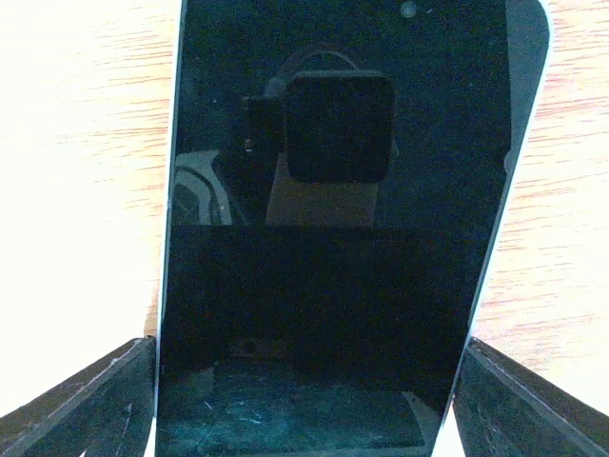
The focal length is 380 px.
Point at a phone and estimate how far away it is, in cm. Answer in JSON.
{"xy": [349, 133], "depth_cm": 8.0}
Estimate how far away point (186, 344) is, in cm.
9.2
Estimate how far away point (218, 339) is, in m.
0.092
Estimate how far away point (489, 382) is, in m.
0.074
